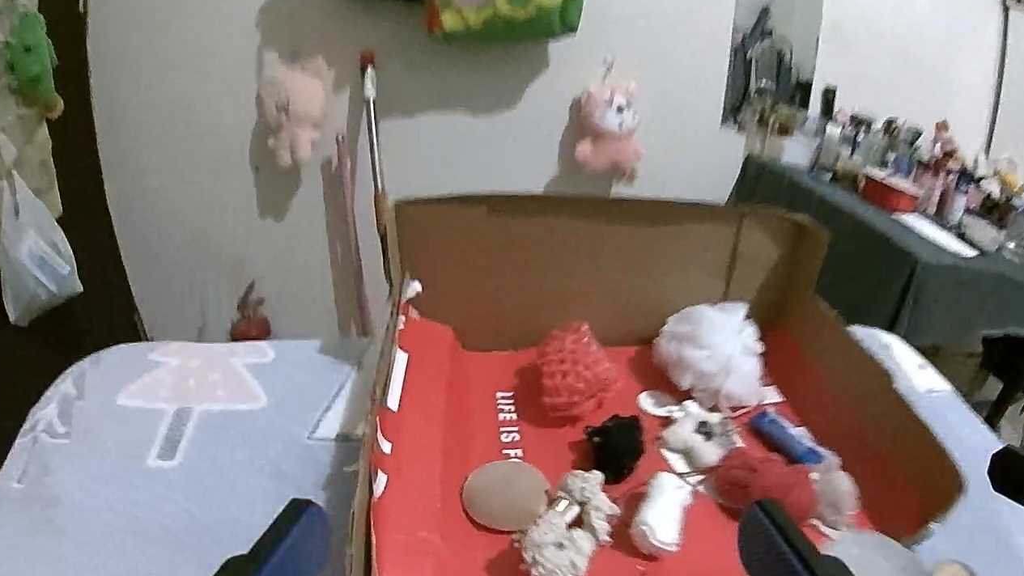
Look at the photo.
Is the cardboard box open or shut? The cardboard box is open.
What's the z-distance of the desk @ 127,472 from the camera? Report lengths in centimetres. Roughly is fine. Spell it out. twenty-seven centimetres
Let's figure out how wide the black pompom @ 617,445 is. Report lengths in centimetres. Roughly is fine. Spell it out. three centimetres
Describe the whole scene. A cardboard box with a red interior sits on a pale blue patterned surface, holding a mix of small items such as a white mesh puff, a red textured bundle and a fuzzy black object. Plush toys hang on the pale wall behind it. On the right, a table with a dark cover is crowded with bottles and other small things.
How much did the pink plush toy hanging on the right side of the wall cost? Can't tell from the photo.
